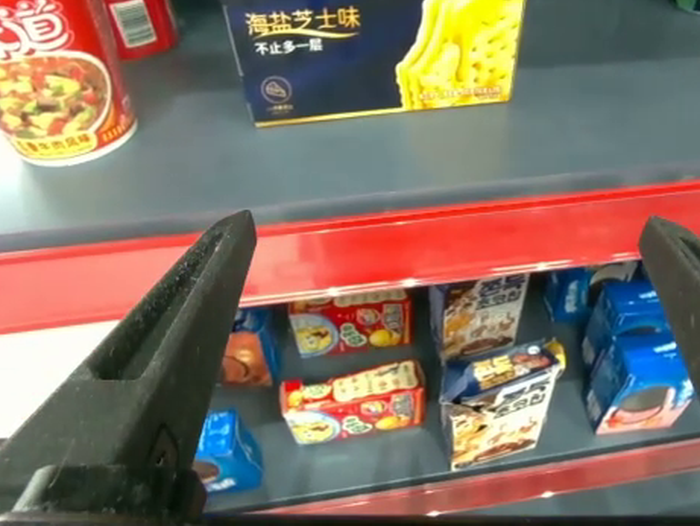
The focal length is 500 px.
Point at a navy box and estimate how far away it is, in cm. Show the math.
Pixel: (377, 47)
Edge pixels: (234, 53), (518, 53)
Size in the image = 518 - 234 = 284 px
Real size ≈ 15.2 cm
Distance = focal length × real size / size in the image = 500 × 15.2 / 284 = 26.8 cm
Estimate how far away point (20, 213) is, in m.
0.235
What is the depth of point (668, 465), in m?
0.576
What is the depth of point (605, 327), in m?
0.556
